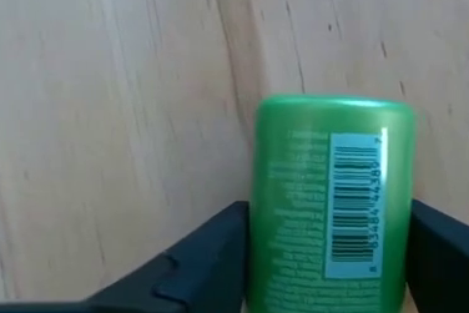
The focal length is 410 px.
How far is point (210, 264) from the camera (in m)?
0.069
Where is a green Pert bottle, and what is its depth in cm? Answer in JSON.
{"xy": [334, 140], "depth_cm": 8.1}
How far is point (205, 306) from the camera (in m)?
0.066
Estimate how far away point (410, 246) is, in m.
0.093
